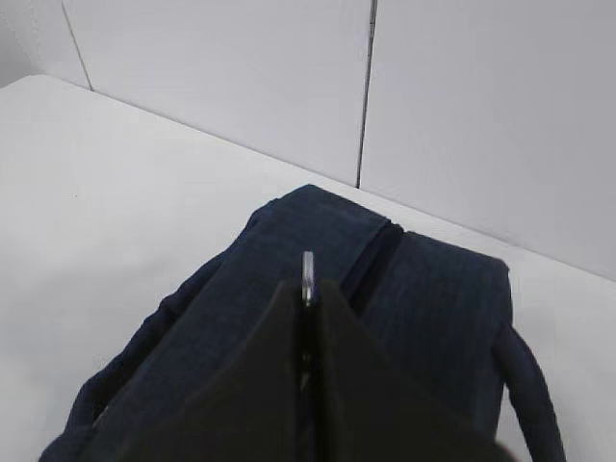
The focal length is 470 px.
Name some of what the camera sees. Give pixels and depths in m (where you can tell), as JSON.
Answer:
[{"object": "white table", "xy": [107, 184], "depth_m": 0.527}, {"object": "lunch bag", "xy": [433, 308]}, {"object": "loop handle", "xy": [534, 395]}, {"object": "pale panelled wall", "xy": [481, 107], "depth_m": 0.373}]

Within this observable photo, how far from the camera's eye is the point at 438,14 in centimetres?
34.4

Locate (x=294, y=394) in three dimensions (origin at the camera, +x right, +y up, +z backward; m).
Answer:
(-0.002, -0.028, -0.072)

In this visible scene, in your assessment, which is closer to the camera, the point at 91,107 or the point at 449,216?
the point at 449,216

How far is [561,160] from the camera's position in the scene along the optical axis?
36.8 cm

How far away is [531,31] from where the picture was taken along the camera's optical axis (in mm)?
319

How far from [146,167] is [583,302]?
18.14 inches

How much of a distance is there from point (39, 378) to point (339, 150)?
32.5 cm

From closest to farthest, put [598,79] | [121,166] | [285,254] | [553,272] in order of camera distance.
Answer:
[285,254]
[598,79]
[553,272]
[121,166]

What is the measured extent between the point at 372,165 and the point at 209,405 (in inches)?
16.46

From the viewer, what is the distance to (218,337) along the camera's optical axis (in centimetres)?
15.8

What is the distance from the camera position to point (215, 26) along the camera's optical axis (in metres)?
0.46

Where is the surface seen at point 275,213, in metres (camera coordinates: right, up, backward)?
(-0.015, 0.000, -0.200)

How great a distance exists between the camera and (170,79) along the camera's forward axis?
545 mm

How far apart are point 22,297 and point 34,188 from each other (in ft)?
0.52

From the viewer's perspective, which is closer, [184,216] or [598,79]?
[598,79]

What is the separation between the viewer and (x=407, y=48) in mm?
372

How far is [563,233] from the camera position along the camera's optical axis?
412mm
